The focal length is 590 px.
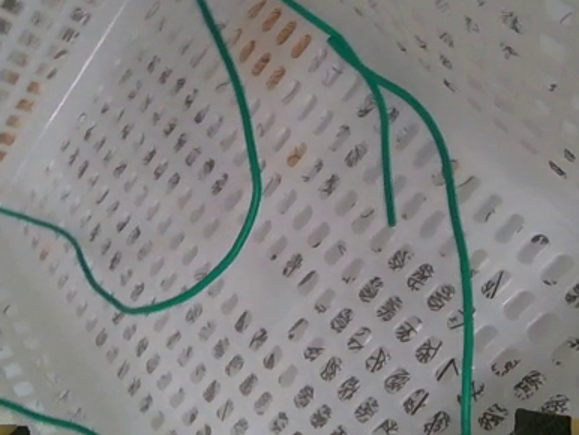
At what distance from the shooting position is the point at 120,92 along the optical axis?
276 mm

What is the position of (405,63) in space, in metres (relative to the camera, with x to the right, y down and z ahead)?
(0.040, -0.053, 0.204)

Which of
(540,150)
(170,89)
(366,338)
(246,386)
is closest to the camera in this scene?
(540,150)

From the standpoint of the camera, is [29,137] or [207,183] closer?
[207,183]

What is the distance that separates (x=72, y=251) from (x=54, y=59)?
0.09 metres

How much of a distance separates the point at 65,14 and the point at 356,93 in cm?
14.4

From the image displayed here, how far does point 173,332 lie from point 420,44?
154 mm

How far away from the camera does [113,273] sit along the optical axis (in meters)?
0.27

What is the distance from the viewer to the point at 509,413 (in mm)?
187

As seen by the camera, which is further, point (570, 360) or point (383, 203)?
point (383, 203)

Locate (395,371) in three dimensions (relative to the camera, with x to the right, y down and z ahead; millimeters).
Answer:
(37, 54, 206)

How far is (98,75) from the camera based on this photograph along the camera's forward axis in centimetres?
28.2

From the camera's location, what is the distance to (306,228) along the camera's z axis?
0.23m

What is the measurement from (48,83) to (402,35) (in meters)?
0.18

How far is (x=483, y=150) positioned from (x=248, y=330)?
0.11 meters

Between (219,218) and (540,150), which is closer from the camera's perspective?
(540,150)

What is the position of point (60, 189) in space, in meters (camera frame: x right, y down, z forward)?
(-0.115, -0.014, 0.290)

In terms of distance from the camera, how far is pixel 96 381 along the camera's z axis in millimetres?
264

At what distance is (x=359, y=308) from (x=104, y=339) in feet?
0.42

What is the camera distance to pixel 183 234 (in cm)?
25.3

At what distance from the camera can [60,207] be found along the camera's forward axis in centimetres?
28.9

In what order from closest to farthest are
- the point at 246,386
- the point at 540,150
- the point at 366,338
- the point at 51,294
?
the point at 540,150, the point at 366,338, the point at 246,386, the point at 51,294

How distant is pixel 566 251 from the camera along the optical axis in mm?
183
